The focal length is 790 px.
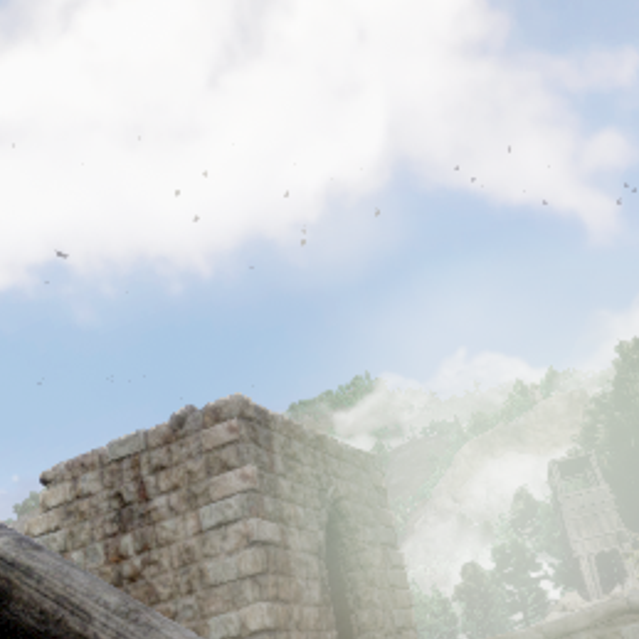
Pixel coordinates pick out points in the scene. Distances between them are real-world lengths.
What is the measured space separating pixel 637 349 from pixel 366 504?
42819mm

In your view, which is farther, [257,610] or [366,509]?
[366,509]

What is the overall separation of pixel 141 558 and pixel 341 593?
564cm

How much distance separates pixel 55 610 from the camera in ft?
13.2

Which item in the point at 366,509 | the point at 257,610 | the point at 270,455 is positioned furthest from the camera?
the point at 366,509

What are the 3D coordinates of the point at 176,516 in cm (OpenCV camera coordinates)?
(-226, 323, 1335)

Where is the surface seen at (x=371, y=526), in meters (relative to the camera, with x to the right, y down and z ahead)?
(1.15, 4.31, 16.59)

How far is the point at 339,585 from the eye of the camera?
1751cm

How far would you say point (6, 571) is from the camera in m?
4.28

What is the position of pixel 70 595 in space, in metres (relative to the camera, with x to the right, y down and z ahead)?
(-1.19, 1.35, 4.06)

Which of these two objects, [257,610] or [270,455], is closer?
[257,610]

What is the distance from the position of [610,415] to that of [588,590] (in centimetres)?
1332

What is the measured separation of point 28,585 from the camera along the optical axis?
417cm

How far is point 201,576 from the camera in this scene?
12755mm

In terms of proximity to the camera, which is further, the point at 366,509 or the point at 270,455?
the point at 366,509

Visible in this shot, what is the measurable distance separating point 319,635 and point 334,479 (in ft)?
10.8

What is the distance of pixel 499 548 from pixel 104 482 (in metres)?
72.2

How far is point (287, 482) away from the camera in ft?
46.1

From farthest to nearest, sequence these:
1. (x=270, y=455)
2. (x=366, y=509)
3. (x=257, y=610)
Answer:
(x=366, y=509)
(x=270, y=455)
(x=257, y=610)

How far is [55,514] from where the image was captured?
1458cm

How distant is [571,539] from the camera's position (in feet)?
159

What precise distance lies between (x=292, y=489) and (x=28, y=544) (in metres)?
9.86
